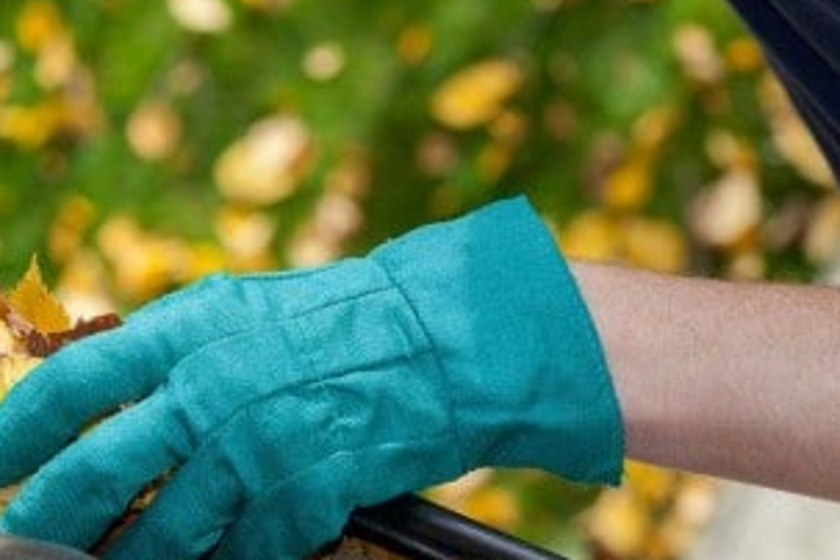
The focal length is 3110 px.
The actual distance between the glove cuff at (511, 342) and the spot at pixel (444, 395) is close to 3.0 cm.
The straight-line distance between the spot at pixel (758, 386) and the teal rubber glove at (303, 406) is 16.1 cm.
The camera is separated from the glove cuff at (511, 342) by 109.4 cm.
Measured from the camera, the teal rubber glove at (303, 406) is 108.3 cm away.
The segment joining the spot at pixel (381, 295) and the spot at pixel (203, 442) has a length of 9.2 cm.
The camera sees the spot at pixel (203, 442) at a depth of 107.6 cm.
